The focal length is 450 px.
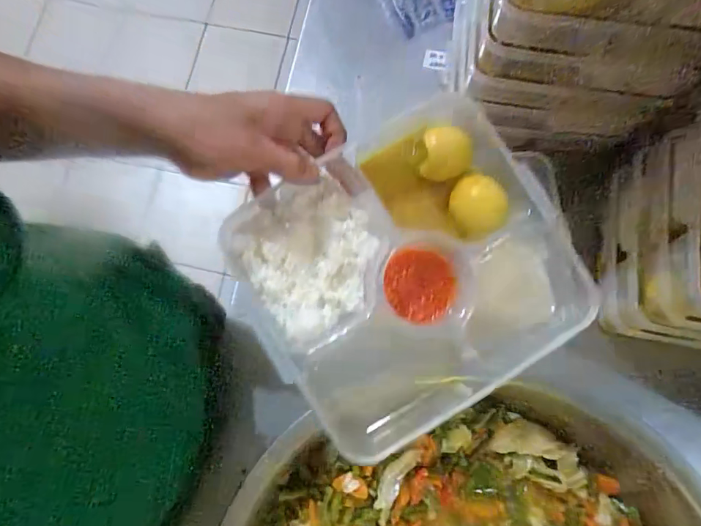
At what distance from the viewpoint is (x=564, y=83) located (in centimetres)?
50.4

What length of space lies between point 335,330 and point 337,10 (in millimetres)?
618

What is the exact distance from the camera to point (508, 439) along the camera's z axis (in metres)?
0.465

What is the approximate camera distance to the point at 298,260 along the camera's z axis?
0.360 meters

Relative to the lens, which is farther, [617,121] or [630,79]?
[617,121]

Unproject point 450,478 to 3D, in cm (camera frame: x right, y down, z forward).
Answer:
(9.9, 21.9, 47.0)

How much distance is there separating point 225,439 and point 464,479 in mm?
259

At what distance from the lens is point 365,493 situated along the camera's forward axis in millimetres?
432

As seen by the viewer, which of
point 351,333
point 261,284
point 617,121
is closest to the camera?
point 261,284

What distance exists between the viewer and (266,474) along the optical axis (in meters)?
0.385

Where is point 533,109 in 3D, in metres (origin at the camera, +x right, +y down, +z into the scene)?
(0.213, -0.180, 0.552)

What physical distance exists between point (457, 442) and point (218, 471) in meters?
0.258

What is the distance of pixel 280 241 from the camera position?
0.359 meters

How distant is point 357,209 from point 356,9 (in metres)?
0.508

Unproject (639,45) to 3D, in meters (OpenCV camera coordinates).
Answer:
(0.267, -0.202, 0.444)

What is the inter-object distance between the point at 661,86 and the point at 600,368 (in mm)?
334

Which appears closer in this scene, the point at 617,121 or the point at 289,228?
the point at 289,228

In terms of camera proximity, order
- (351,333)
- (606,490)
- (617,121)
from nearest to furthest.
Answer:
(351,333)
(606,490)
(617,121)

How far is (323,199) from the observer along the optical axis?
374 mm

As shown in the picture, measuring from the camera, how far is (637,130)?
53.3cm

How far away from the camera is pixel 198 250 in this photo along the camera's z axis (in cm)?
65.7

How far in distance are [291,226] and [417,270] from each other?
0.360ft

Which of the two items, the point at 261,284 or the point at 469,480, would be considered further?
the point at 469,480
